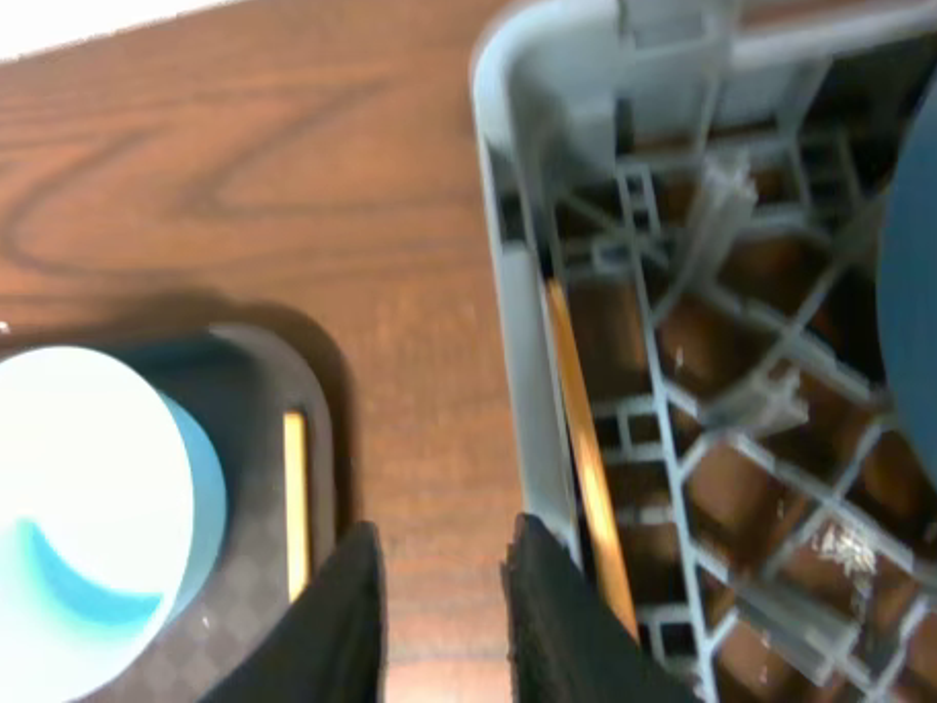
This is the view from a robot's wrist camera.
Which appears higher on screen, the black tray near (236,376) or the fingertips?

the black tray near (236,376)

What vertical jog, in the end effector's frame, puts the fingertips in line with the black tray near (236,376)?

60 millimeters down

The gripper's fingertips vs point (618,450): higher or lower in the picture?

lower

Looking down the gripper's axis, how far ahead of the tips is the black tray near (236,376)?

170 millimeters

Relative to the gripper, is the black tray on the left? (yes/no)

yes

